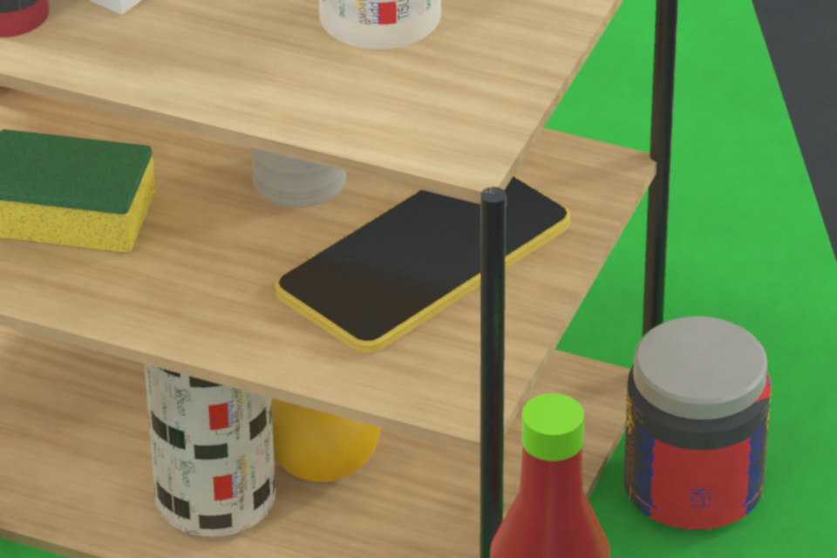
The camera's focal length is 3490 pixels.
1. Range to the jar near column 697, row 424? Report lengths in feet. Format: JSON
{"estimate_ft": 6.3}
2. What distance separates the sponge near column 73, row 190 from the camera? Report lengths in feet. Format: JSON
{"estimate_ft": 6.2}
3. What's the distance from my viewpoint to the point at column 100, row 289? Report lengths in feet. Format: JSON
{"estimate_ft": 6.1}
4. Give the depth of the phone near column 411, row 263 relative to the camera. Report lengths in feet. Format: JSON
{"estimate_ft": 6.1}
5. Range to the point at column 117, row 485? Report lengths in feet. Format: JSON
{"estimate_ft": 6.5}
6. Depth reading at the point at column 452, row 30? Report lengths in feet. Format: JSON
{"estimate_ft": 5.8}
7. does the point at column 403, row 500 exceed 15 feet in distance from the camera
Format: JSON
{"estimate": false}
